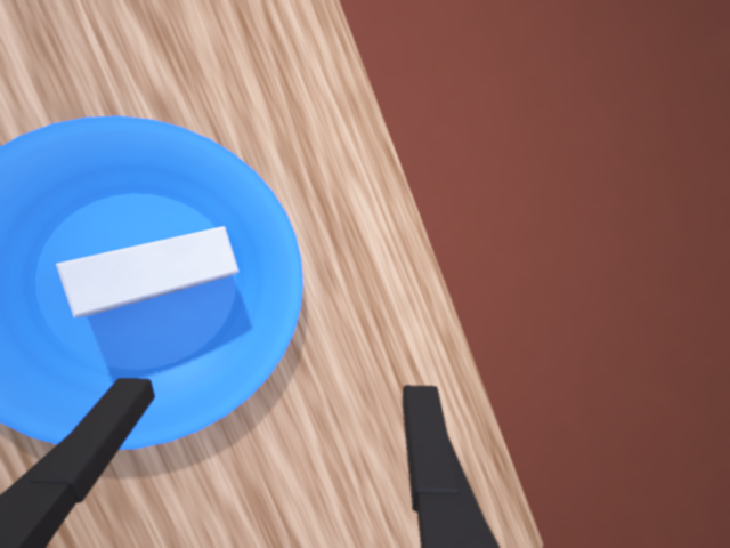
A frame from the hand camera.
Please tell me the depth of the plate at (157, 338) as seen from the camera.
22.6 cm
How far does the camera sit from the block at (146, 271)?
19.4 cm
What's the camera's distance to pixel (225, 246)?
21.1 cm
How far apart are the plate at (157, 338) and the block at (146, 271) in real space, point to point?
5.0 cm
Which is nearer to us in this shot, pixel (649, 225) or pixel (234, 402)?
pixel (234, 402)
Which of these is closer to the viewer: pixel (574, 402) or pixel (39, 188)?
pixel (39, 188)
